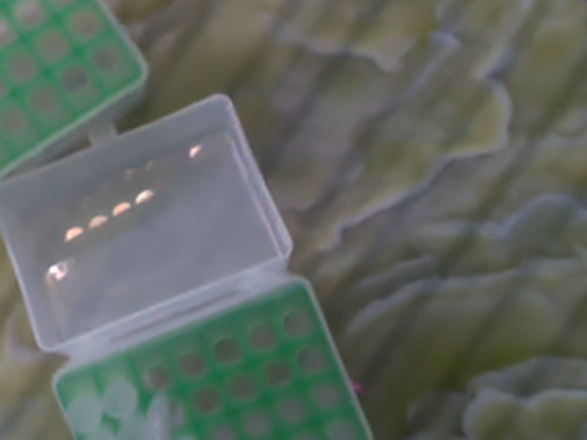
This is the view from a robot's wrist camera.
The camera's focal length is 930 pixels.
If I'm looking through this camera, how far away is the grid at [218, 389]? Tell me briefly.
=> From the lens, the grid at [218, 389] is about 16.4 inches away.
Could you estimate how far pixel [424, 428] is from the camera? Tell me briefly.
=> The range from the camera to pixel [424, 428] is 22.2 inches.
Does pixel [509, 79] lie beyond 50 inches of the camera?
=> no
Can you tell how far pixel [459, 277] is from the camera? Tell me briefly.
=> Seen from the camera, pixel [459, 277] lies at a depth of 22.1 inches.
What's the camera depth reading for pixel [286, 145]? Tell me briefly.
=> Pixel [286, 145] has a depth from the camera of 21.5 inches.
Give an estimate of the distance between the grid at [218, 389] and pixel [579, 397]. Tell me briefly.
=> A straight line from the grid at [218, 389] to pixel [579, 397] would be 10.1 inches long.
Please report the distance between the lens and pixel [579, 397]. Tell me briefly.
=> The z-distance from the camera to pixel [579, 397] is 22.6 inches.
Determine the distance from pixel [459, 277] to pixel [395, 407]. Tell me briefly.
=> Measured point to point, pixel [459, 277] and pixel [395, 407] are 3.3 inches apart.
